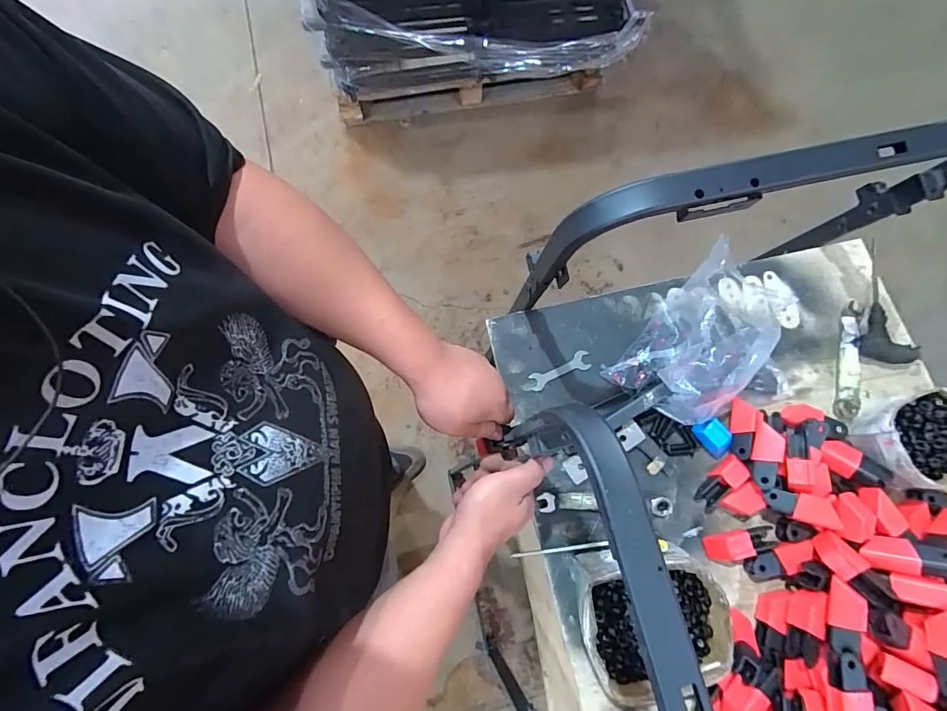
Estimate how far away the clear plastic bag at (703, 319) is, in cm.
61.4
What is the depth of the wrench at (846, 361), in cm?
64.5
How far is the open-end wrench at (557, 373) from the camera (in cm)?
63.8
